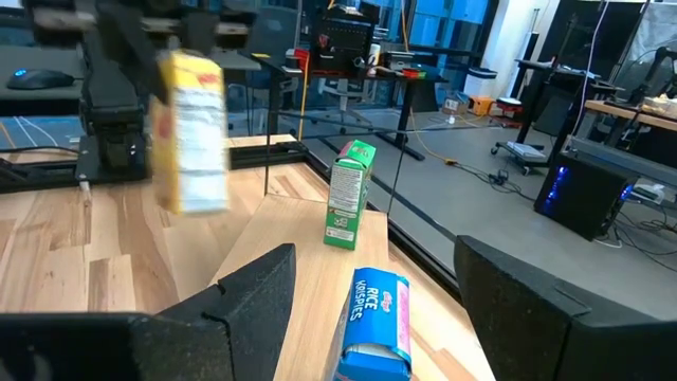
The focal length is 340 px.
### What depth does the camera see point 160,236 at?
0.498 m.

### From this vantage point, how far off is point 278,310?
0.085 m.

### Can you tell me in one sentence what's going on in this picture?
Black gripper fingers frame a wooden work surface holding a green carton and a blue box, while another robotic gripper holds a blurry yellow and white box on the left, in a room with desks, cables and computer equipment.

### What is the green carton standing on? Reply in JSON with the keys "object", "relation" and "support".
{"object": "green carton", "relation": "on", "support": "wooden board"}

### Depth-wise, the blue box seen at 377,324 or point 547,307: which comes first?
Point 547,307.

